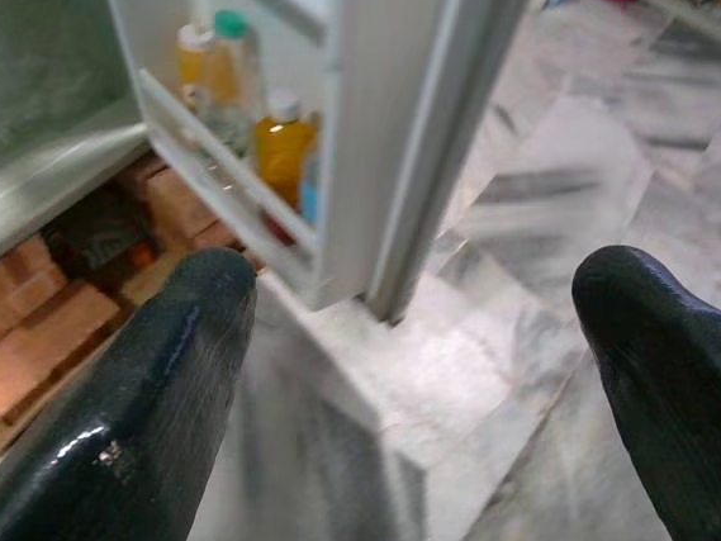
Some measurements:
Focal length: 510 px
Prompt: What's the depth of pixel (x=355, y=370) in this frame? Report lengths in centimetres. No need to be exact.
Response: about 84 cm

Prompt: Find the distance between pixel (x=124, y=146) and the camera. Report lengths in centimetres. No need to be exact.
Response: about 69 cm

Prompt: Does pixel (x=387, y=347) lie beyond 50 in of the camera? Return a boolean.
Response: false

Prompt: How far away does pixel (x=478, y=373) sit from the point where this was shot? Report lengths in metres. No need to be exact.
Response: about 0.87 m

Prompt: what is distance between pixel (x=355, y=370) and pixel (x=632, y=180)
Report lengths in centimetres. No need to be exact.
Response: about 83 cm

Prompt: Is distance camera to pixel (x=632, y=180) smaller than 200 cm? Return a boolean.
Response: true

